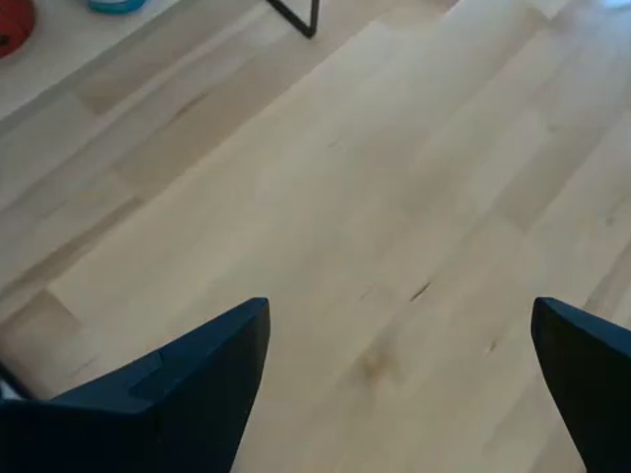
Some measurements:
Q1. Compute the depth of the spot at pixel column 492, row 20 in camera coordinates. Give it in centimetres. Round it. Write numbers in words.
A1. Forty-nine centimetres

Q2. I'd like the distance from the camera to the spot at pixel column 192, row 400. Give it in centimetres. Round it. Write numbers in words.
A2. Seven centimetres

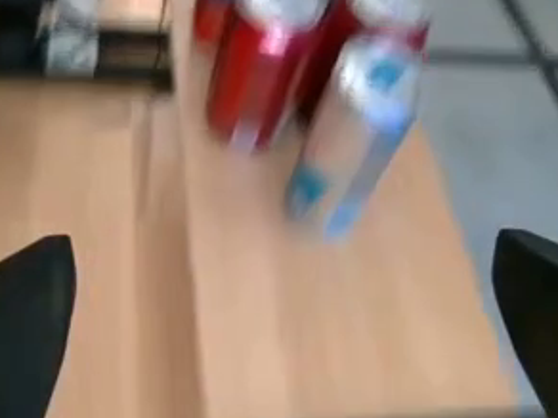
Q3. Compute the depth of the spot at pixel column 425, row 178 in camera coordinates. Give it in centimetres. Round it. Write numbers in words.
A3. Forty-nine centimetres

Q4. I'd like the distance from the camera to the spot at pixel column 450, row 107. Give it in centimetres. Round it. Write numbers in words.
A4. One hundred ninety-three centimetres

